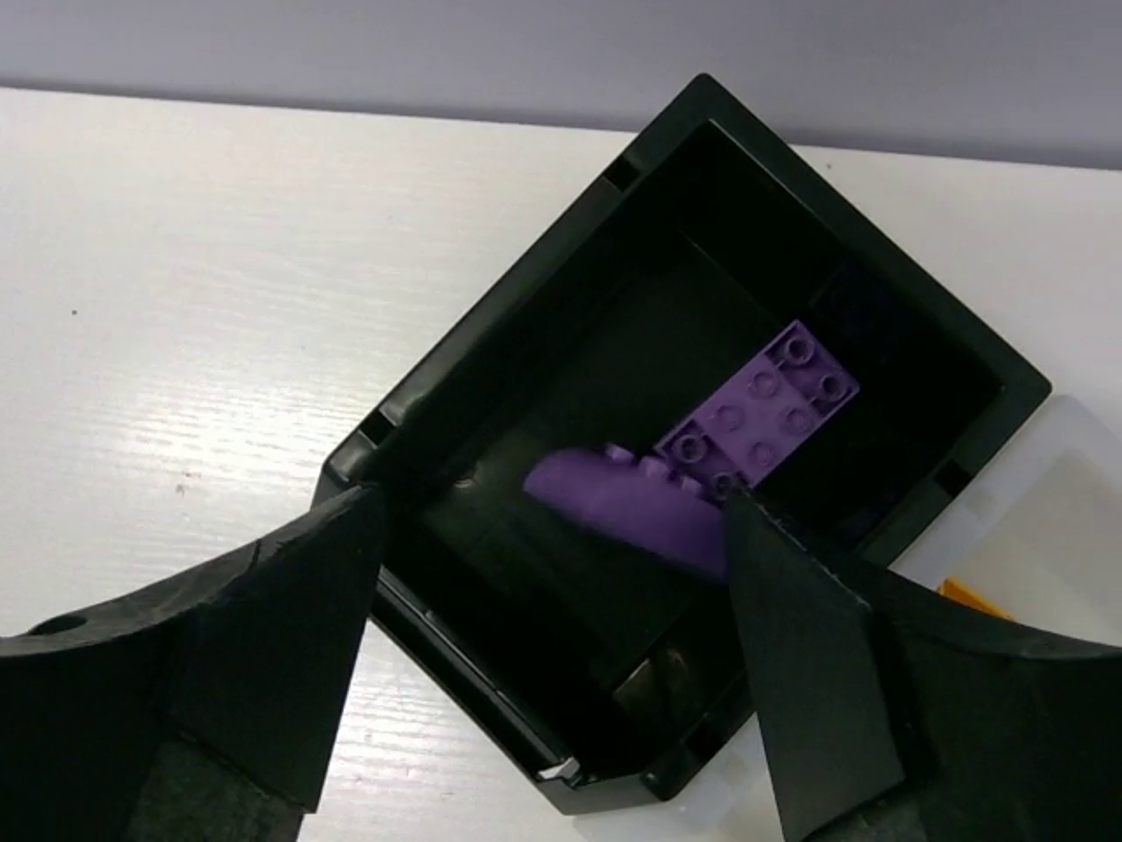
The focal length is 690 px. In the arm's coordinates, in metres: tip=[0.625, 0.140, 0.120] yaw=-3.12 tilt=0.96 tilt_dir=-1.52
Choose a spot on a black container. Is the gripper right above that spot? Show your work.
Black container: pixel (437, 413)
Where the gripper would land: (570, 494)
Gap right in the image ≈ -0.034 m
Gap up in the image ≈ 0.023 m
Image right, in the arm's axes = (cos(yaw), sin(yaw)) = (cos(-3.12), sin(-3.12)) = (-1.000, -0.022)
Image up, in the arm's axes = (-sin(yaw), cos(yaw)) = (0.022, -1.000)
Move = gap right × image right + gap up × image up = -0.034 × (-1.000, -0.022) + 0.023 × (0.022, -1.000) = (0.035, -0.022) m
New position = tip + move = (0.625, 0.140) + (0.035, -0.022) = (0.660, 0.118) m
Distance to move = √(0.035² + (-0.022)²) = 0.041 m
Lined up (within 0.02 m)? 0.041 ≥ 0.02, so no
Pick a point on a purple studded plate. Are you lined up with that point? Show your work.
Purple studded plate: pixel (765, 413)
Where the gripper would land: (570, 494)
Gap right in the image ≈ 0.064 m
Gap up in the image ≈ 0.026 m
Image right, in the arm's axes = (cos(yaw), sin(yaw)) = (cos(-3.12), sin(-3.12)) = (-1.000, -0.022)
Image up, in the arm's axes = (-sin(yaw), cos(yaw)) = (0.022, -1.000)
Move = gap right × image right + gap up × image up = 0.064 × (-1.000, -0.022) + 0.026 × (0.022, -1.000) = (-0.063, -0.027) m
New position = tip + move = (0.625, 0.140) + (-0.063, -0.027) = (0.562, 0.113) m
Distance to move = √((-0.063)² + (-0.027)²) = 0.069 m
Lined up (within 0.02 m)? 0.069 ≥ 0.02, so no
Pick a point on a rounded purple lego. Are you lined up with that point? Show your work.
Rounded purple lego: pixel (642, 509)
Where the gripper would land: (570, 494)
Gap right in the image ≈ 0.023 m
Gap up in the image ≈ -0.004 m
Image right, in the arm's axes = (cos(yaw), sin(yaw)) = (cos(-3.12), sin(-3.12)) = (-1.000, -0.022)
Image up, in the arm's axes = (-sin(yaw), cos(yaw)) = (0.022, -1.000)
Move = gap right × image right + gap up × image up = 0.023 × (-1.000, -0.022) + (-0.004) × (0.022, -1.000) = (-0.023, 0.003) m
New position = tip + move = (0.625, 0.140) + (-0.023, 0.003) = (0.602, 0.143) m
Distance to move = √((-0.023)² + 0.003²) = 0.023 m
Lined up (within 0.02 m)? 0.023 ≥ 0.02, so no
